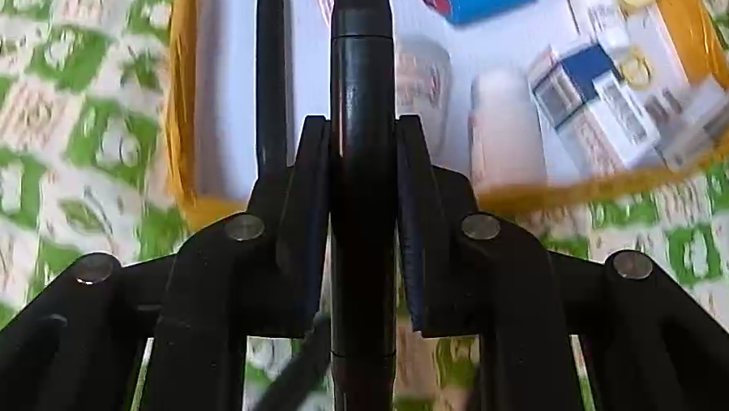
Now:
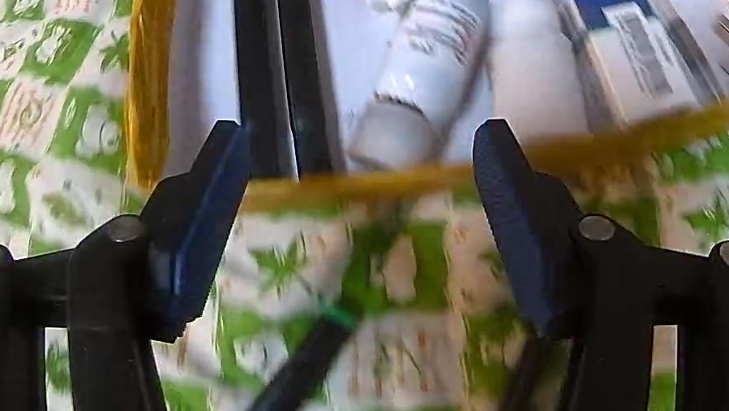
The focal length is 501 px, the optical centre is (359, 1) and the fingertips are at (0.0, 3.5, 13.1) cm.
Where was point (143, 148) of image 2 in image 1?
[183, 165]
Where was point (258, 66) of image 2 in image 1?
[273, 101]
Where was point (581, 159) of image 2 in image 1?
[532, 203]
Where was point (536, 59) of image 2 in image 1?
[506, 121]
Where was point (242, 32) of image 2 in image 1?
[262, 69]
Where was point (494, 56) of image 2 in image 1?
[475, 115]
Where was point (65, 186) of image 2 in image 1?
[85, 193]
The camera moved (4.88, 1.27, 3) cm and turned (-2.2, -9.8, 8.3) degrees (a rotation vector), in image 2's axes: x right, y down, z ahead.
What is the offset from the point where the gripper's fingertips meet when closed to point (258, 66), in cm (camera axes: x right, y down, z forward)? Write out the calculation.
Match in image 1: (273, 101)
Lens distortion: small
Without the rotation = (273, 101) rotated by (2.2, 9.8, -8.3) degrees = (373, 85)
Disparity in x = 373 - 258 = 115 px
Pixels from centre = 373 - 359 = 14 px
Depth = (focal length · move right - pixels from centre · move ahead) / disparity = (501 · 4.88 - 14 · 3) / 115 = (2444.88 - 42) / 115 = 2402.88 / 115 = 20.9 cm
Right of the camera = (x - centre x) · depth / focal length = (258 - 359) · 20.9 / 501 = -4.2 cm
Down from the camera = (y - centre y) · depth / focal length = (66 - 1) · 20.9 / 501 = 2.7 cm
Offset = (right, down, depth) - fingertips = (-4.2, 2.7, 20.9) - (0.0, 3.5, 13.1) = (-4.2, -0.8, 7.8) cm
Between the fingers? no
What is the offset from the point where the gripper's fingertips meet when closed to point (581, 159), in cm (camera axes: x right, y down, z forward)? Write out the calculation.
Match in image 1: (532, 203)
Lens distortion: too large to triangulate
Depth by eye ≈ 16.1 cm
Right of the camera ≈ 8.0 cm
Down from the camera ≈ 5.7 cm
Offset = (right, down, depth) - fingertips = (8.0, 5.7, 16.1) - (0.0, 3.5, 13.1) = (8.0, 2.2, 3.0) cm
Between the fingers? no
